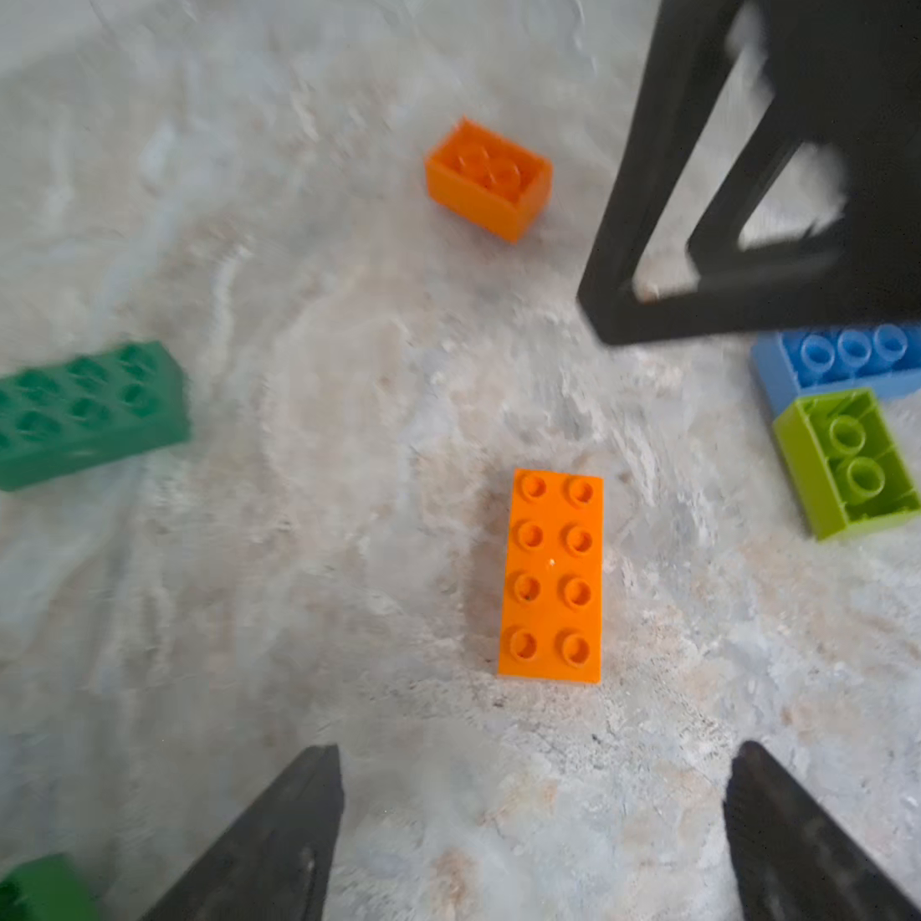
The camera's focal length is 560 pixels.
* **the studs-up dark green brick seen at column 52, row 421 horizontal offset from tool tip (mm; positive means right):** -161
* **remaining end effector advance to the blue brick seen at column 810, row 361 (mm):** 152
* **side offset from the fingertips to the blue brick seen at column 810, row 361 (mm; count right as positive):** +111
* **fingertip plane to the studs-up dark green brick seen at column 52, row 421 (mm):** 108
